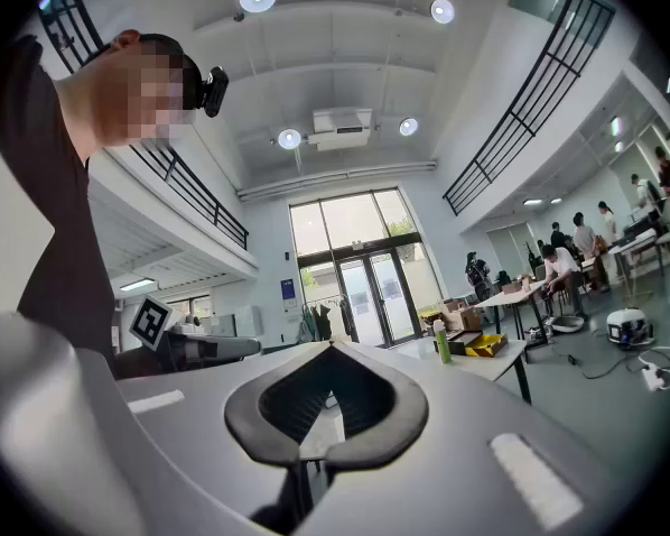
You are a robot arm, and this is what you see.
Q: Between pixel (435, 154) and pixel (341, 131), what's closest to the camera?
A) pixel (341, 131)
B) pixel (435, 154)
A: A) pixel (341, 131)
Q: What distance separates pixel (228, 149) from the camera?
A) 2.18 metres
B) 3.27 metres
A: B) 3.27 metres
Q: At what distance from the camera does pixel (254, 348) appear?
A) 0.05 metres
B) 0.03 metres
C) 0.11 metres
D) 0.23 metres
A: D) 0.23 metres
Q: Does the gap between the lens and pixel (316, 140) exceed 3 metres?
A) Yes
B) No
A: A) Yes
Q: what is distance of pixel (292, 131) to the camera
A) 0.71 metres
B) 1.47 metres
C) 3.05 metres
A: C) 3.05 metres
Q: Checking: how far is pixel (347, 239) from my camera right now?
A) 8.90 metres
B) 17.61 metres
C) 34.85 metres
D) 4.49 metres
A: D) 4.49 metres
